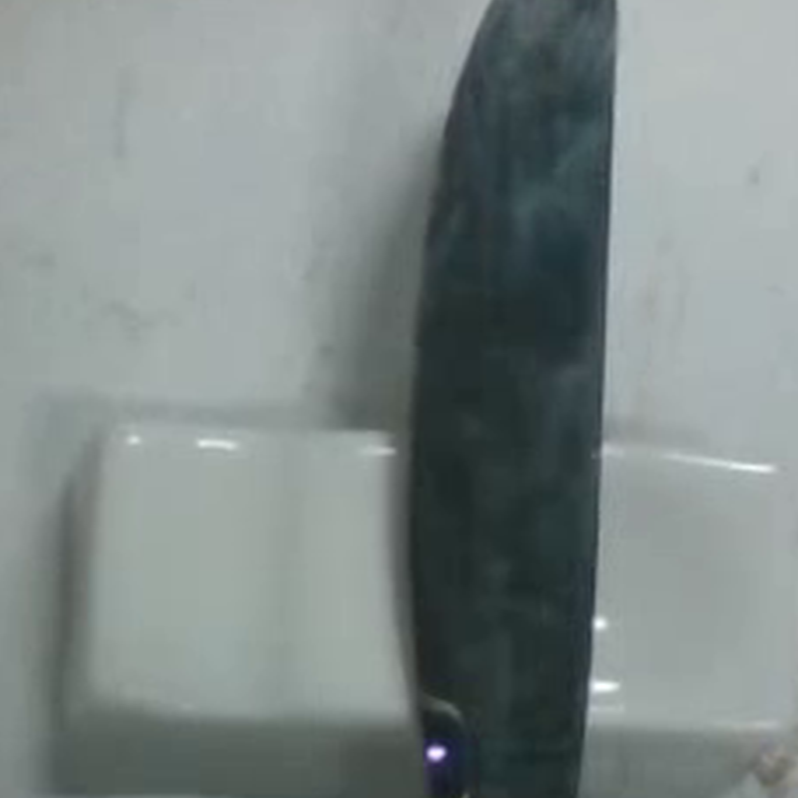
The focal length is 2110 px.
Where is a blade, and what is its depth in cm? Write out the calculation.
Location: (505, 463)
Edges: (414, 646), (589, 653)
Span in pixels = √((589 − 414)² + (653 − 646)²) = 175 px
Physical span ≈ 1.7 cm
Distance = focal length × physical span / span in pixels = 2110 × 1.7 / 175 = 20.5 cm
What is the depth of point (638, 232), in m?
0.232
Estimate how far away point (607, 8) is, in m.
0.220
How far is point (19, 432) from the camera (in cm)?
22.5
